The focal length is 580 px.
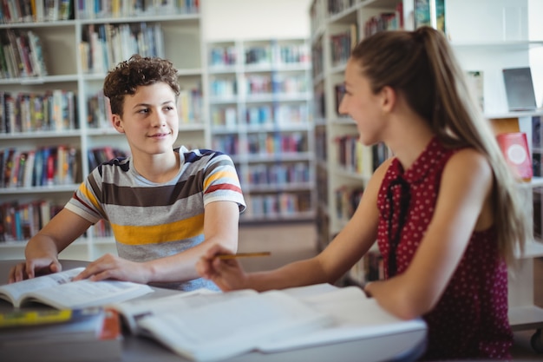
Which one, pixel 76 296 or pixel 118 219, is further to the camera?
pixel 118 219

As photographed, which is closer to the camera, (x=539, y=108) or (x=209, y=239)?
(x=209, y=239)

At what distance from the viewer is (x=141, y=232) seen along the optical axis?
1654 mm

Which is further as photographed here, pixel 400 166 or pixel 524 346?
pixel 524 346

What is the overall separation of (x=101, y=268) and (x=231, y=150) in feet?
19.2

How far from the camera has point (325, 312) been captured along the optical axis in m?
0.95

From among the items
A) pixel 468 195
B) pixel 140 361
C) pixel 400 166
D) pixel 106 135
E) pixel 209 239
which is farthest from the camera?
pixel 106 135

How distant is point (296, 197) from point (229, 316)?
6209 mm

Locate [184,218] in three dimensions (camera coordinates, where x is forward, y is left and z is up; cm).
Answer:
(165, 25, -11)

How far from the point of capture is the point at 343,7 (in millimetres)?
3723

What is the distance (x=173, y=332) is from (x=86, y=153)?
2964mm

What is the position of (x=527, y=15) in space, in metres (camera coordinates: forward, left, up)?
(2.55, -1.13, 0.73)

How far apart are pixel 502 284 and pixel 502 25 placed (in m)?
1.76

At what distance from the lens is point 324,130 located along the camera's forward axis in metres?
4.58

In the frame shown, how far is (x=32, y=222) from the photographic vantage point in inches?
131

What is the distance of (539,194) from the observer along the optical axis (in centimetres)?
400

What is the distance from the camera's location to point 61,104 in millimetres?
3574

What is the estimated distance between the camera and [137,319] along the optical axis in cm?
94

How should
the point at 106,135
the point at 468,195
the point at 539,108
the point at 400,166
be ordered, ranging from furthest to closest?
the point at 106,135, the point at 539,108, the point at 400,166, the point at 468,195

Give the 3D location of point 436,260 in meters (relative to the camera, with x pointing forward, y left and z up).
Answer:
(0.95, -0.27, -0.13)

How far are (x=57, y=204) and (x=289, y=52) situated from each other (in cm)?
408

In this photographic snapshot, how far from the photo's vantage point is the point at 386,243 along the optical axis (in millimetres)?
1232

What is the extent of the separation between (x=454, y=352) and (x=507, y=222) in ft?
0.91
